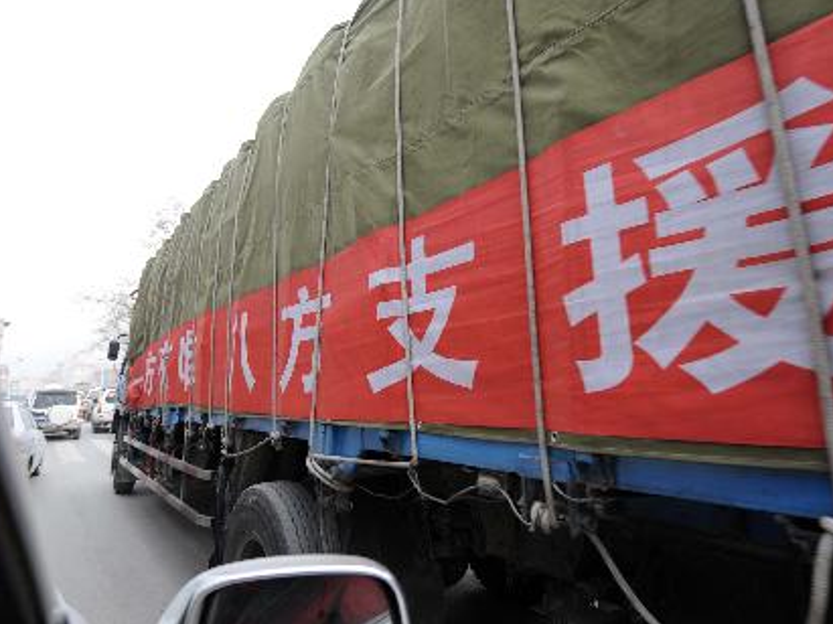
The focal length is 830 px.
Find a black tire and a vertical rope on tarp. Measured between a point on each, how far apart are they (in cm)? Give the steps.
Black tire: at (272, 521), depth ~ 408.0 cm
Vertical rope on tarp: at (402, 221), depth ~ 338.3 cm
Difference across the image ~ 155.6 cm
Depth difference = 408.0 - 338.3 = 69.7 cm
Distance = sqrt(difference across the image**2 + depth difference**2) = sqrt(155.6**2 + 69.7**2) = 170.5 cm
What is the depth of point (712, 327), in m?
2.101
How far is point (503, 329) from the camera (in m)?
2.760
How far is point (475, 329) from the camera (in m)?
2.879
